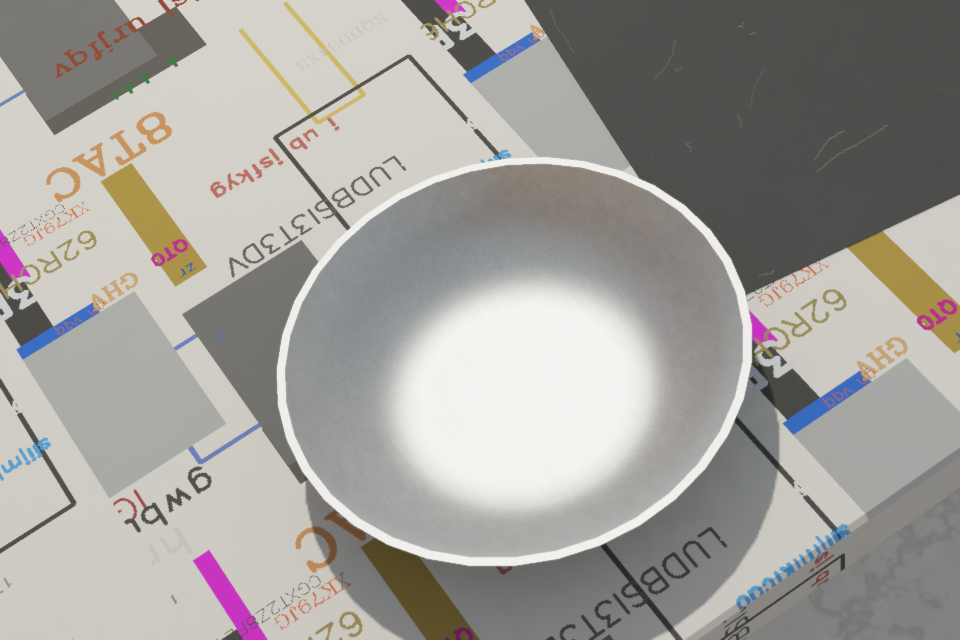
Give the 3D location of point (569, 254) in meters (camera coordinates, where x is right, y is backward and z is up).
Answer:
(0.035, -0.756, 0.025)

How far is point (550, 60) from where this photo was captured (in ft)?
2.712

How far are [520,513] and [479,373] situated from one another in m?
0.064

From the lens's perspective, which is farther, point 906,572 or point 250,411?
point 906,572

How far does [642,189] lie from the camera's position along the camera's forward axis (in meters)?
0.736

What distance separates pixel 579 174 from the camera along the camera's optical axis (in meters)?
0.747

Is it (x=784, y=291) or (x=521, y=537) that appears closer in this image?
(x=521, y=537)

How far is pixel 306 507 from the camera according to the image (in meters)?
0.727

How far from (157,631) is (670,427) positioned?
20.1 centimetres

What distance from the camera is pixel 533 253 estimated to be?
76.0cm

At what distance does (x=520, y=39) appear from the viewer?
83.6 cm

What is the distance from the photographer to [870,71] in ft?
2.606

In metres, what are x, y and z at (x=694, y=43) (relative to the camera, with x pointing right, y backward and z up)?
(0.090, -0.818, 0.116)

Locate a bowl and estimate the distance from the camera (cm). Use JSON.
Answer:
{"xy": [514, 361], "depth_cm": 74.2}

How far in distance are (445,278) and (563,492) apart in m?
0.104

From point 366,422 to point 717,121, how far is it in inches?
7.64

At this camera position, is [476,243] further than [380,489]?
Yes

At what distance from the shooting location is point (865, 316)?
73.2 centimetres
